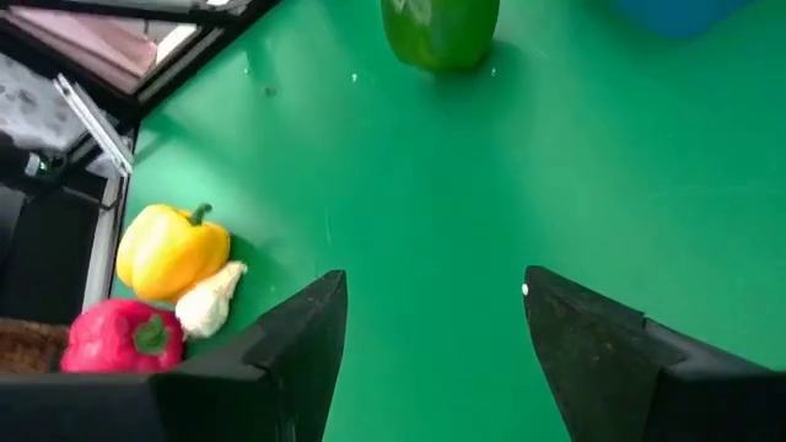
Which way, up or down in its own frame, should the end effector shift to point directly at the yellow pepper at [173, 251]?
down
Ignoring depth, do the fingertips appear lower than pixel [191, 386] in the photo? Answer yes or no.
No
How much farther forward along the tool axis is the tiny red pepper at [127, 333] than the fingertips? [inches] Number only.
6.3
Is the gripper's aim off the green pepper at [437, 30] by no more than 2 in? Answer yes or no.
No
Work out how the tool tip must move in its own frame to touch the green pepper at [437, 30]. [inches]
0.8 to the right, 3.2 up and 7.9 forward
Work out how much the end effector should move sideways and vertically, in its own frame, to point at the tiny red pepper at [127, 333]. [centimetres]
21.7 to the left and 13.6 down
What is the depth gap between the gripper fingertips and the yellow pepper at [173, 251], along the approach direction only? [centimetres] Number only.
19.2
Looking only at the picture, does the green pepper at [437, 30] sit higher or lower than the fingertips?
Higher
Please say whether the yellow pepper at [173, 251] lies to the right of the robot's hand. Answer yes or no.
No
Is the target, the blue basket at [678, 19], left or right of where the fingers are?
right
